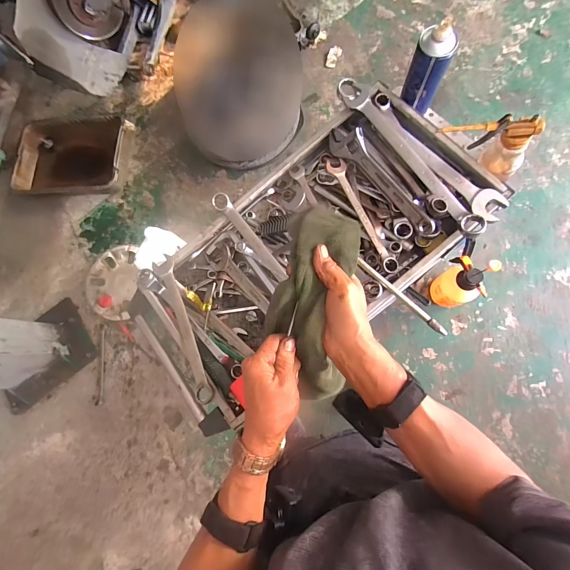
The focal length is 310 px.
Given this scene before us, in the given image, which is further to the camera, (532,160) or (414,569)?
(532,160)

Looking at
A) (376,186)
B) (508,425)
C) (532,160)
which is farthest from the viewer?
(532,160)

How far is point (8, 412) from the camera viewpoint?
134.9 centimetres

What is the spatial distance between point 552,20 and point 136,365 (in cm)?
231.8

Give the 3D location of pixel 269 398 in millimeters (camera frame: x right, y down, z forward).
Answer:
(-16, 116, 313)

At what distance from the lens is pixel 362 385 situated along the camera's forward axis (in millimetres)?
329

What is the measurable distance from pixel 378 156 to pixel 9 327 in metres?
1.428

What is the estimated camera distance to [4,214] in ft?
4.553

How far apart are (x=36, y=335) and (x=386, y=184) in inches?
56.57

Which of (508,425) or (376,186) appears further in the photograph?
(508,425)

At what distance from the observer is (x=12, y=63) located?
3.936 feet

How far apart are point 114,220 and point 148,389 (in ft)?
2.623

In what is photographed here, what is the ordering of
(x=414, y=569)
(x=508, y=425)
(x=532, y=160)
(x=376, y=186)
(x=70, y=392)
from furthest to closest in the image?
1. (x=70, y=392)
2. (x=532, y=160)
3. (x=508, y=425)
4. (x=376, y=186)
5. (x=414, y=569)

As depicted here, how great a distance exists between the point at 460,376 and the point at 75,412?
5.321ft

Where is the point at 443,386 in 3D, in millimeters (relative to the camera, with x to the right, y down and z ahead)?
(608, 388, 1175)

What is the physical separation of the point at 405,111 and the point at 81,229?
1.430 meters

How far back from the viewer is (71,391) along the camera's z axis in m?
1.363

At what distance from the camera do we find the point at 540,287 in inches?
44.68

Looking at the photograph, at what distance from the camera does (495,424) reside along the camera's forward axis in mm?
1105

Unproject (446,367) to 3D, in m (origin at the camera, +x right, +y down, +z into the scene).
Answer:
(0.623, 0.316, 1.182)

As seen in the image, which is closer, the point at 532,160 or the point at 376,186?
the point at 376,186

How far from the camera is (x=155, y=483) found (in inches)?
48.57

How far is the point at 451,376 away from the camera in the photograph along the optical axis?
117.6 centimetres
